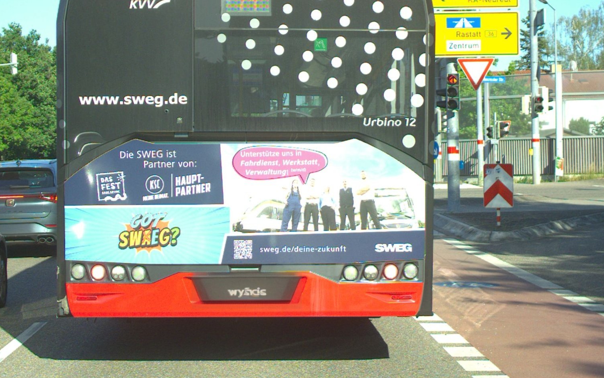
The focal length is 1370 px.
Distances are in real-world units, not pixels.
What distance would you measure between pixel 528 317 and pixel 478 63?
18580 mm

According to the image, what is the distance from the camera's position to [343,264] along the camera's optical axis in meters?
9.08

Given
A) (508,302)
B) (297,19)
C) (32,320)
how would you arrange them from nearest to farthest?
(297,19)
(32,320)
(508,302)

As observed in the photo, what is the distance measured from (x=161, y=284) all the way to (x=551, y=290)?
23.5ft

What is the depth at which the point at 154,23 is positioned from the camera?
8.97m

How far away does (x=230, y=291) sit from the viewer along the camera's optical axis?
922cm

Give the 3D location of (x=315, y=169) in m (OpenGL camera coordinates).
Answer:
(0.09, 0.13, -9.05)

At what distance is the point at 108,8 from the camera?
9065mm

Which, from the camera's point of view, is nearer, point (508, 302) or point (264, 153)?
point (264, 153)

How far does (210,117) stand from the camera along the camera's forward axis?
9021 millimetres

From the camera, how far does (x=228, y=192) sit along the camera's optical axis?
906 centimetres

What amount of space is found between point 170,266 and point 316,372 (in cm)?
128

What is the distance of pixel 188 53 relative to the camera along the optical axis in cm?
895

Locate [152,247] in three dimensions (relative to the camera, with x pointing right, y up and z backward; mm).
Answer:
(-984, -386, -9034)

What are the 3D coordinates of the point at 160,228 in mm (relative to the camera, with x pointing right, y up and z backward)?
(-930, -260, -9025)

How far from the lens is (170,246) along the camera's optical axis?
9035 millimetres

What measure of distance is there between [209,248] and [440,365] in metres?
1.99

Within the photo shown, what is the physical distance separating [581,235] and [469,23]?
26.7 feet

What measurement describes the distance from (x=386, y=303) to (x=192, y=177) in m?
1.54

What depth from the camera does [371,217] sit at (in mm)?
9141

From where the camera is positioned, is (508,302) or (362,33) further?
(508,302)

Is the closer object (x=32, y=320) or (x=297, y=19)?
(x=297, y=19)

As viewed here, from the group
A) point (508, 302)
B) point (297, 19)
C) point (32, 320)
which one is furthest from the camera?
point (508, 302)
